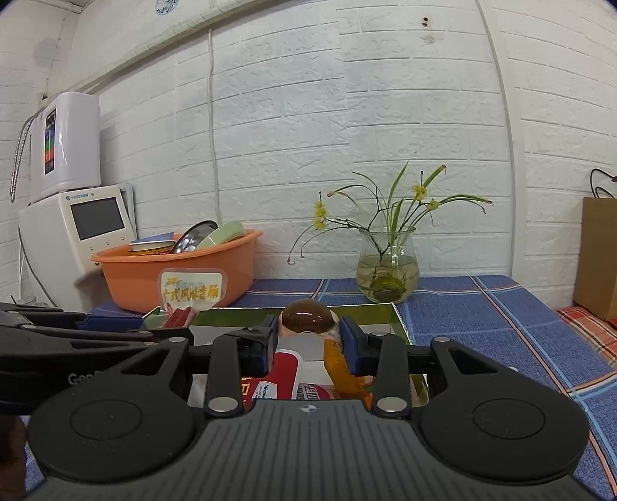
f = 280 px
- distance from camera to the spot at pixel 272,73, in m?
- approx. 0.554 m
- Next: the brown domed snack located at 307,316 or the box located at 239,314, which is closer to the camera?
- the brown domed snack
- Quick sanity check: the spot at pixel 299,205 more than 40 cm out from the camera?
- yep
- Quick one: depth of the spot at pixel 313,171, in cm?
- approx. 58.4 cm
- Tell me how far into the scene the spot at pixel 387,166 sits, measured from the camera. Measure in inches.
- approx. 21.5 in
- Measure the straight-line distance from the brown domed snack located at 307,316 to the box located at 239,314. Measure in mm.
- approx. 187 mm
